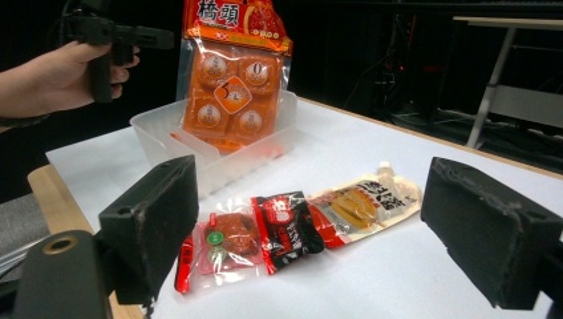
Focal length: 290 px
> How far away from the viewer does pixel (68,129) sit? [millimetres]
Relative to the camera, pixel (68,129) sits at a depth of 1137 millimetres.
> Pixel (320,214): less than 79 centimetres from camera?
yes
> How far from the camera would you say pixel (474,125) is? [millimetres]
The range from the camera to pixel (474,125) is 1580 millimetres.
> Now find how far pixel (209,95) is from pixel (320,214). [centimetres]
Straight-line distance, pixel (320,214) to pixel (209,95): 26.9 centimetres.
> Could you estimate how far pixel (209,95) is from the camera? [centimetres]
Pixel (209,95) has a depth from the camera of 46.9 centimetres.
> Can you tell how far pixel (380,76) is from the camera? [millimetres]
Seen from the camera, pixel (380,76) lies at a depth of 1902 millimetres.
